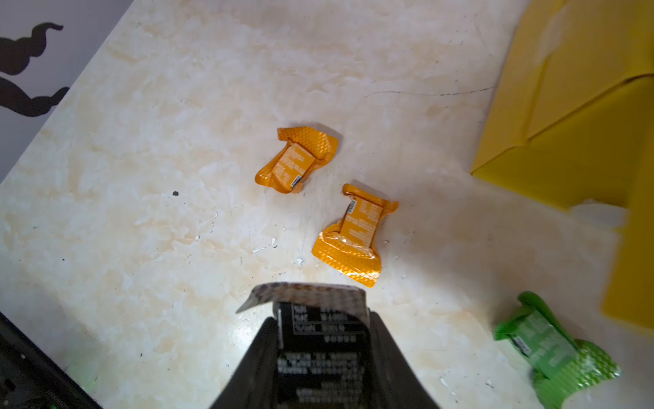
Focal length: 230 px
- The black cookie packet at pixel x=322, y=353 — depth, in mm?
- 74 mm
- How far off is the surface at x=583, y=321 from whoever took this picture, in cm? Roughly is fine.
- 21 cm
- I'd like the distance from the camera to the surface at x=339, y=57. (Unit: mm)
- 292 mm
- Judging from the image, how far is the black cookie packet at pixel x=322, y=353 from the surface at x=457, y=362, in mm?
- 210 mm
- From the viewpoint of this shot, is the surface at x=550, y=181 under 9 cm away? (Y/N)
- N
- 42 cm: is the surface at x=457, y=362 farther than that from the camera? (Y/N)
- N
